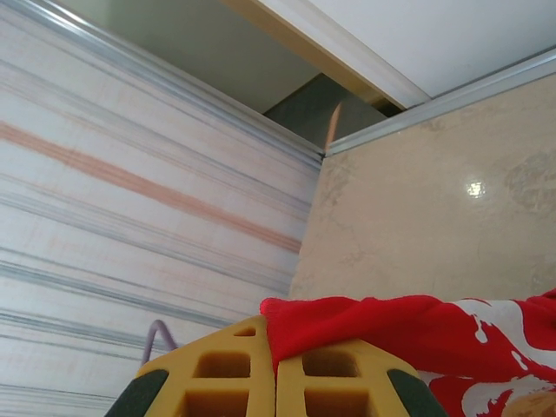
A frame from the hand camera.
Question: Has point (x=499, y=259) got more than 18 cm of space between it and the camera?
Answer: Yes

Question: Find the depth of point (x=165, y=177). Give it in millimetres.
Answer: Around 739 mm.

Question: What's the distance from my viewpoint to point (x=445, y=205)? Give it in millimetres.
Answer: Roughly 513 mm.

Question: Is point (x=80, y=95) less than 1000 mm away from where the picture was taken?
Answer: Yes

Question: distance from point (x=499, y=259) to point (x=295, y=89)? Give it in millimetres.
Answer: approx 3112 mm

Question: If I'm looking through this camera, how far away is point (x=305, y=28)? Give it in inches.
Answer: Its depth is about 24.7 in.

